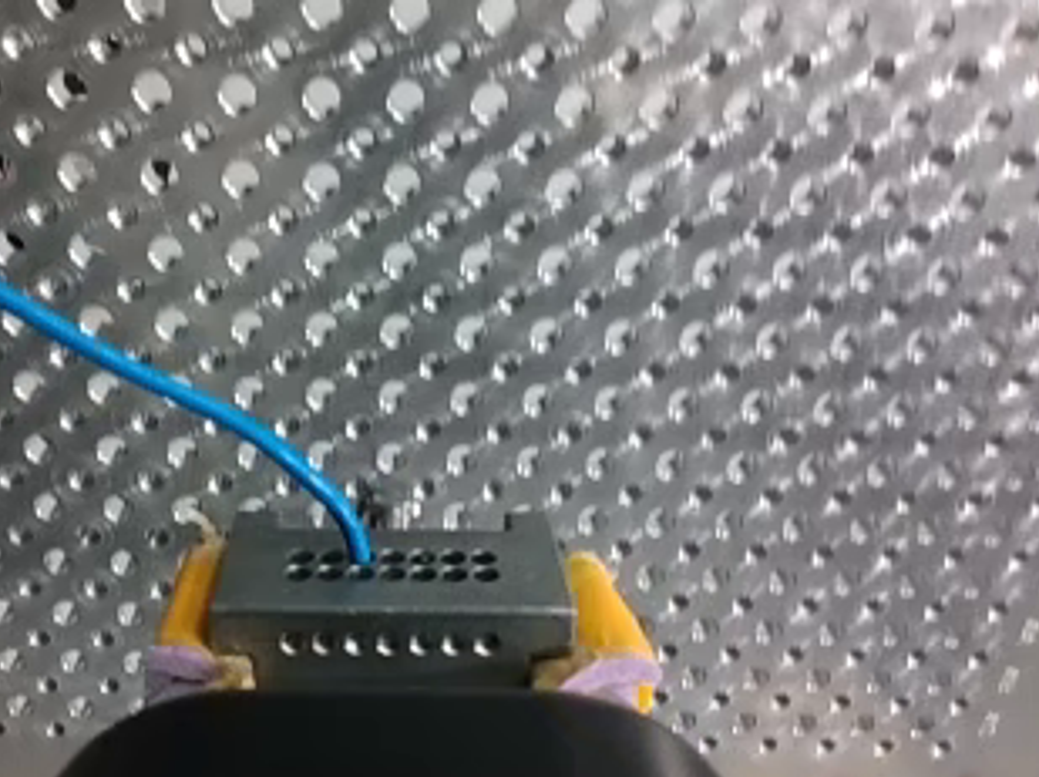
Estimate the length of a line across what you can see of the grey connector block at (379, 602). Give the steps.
Real size: about 4.8 cm
Edge pixels: (213, 602), (569, 602)
Apparent size = 569 - 213 = 356 px
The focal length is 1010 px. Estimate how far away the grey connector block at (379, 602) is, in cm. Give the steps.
Depth = focal length * real size / apparent size = 1010 * 4.8 / 356 = 13.6 cm
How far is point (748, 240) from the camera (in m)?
0.26
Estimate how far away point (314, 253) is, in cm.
26.2
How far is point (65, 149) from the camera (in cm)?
24.7
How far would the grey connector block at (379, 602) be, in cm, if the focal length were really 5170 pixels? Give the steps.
Depth = focal length * real size / apparent size = 5170 * 4.8 / 356 = 69.7 cm
